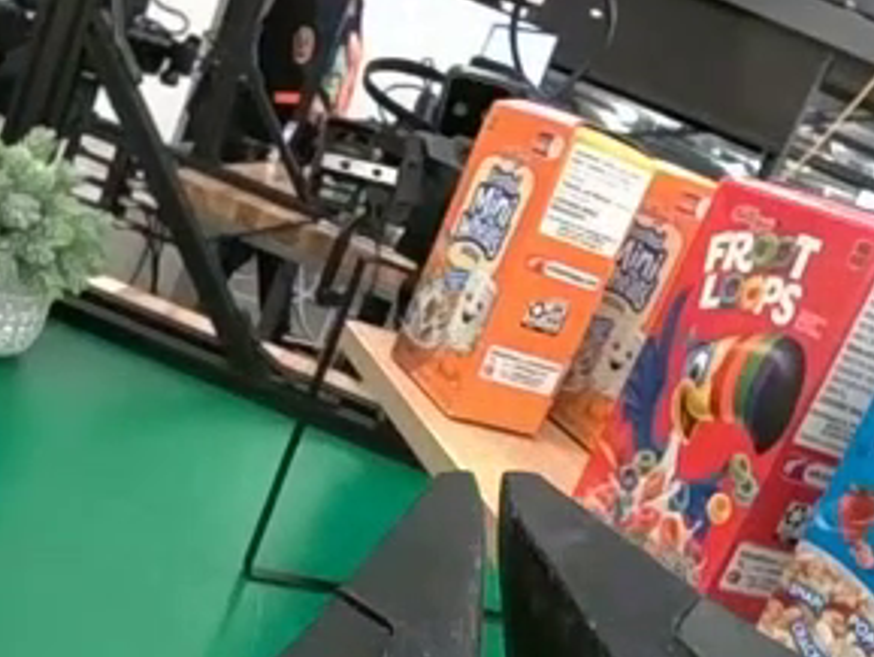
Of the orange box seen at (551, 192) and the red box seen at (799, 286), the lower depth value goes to the red box.
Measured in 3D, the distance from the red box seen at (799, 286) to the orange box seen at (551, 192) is 11.9 centimeters.
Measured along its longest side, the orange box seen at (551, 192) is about 11.9 centimeters.
